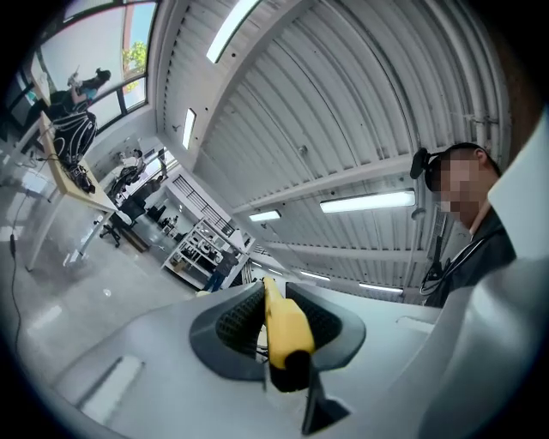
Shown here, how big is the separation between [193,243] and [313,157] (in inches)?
148.58

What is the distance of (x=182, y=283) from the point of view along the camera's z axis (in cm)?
296.7

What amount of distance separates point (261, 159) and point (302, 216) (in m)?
1.52

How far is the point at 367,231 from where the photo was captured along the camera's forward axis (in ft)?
7.04

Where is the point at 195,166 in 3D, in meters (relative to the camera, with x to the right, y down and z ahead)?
(-2.437, -1.613, 3.547)

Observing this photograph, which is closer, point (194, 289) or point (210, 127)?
point (210, 127)

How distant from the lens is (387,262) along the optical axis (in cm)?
239.6

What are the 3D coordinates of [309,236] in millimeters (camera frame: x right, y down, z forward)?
(970, 486, 3375)

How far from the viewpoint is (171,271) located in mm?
3038

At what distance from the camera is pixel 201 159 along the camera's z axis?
10.731ft

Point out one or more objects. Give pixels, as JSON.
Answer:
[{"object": "utility knife", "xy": [283, 329]}]

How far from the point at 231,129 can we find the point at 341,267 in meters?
4.62

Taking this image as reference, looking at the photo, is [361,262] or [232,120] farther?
[361,262]

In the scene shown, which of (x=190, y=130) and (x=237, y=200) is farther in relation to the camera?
(x=237, y=200)

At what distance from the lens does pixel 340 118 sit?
1149 mm

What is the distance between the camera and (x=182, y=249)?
10.721 feet

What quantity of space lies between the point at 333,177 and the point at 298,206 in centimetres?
110.7

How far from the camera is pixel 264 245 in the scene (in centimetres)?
507.4
